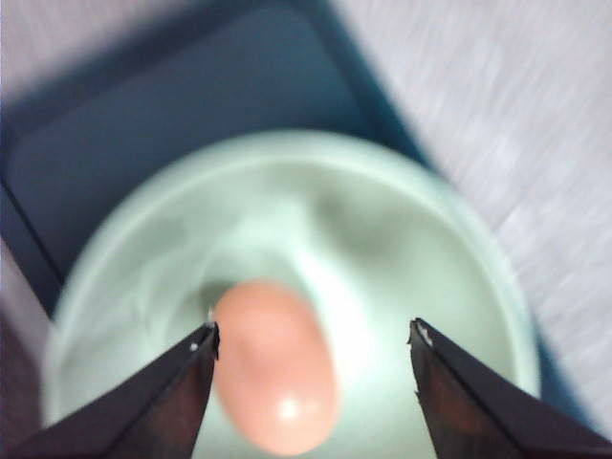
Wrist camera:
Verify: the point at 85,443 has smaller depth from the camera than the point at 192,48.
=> yep
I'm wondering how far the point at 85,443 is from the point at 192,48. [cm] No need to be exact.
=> Between the point at 192,48 and the point at 85,443, the distance is 16cm.
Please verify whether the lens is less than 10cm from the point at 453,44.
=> nope
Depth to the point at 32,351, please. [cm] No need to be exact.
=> The camera sees the point at 32,351 at a depth of 17cm.
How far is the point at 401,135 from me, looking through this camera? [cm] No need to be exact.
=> The point at 401,135 lies at roughly 18cm from the camera.
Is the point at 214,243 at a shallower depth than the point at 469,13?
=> yep
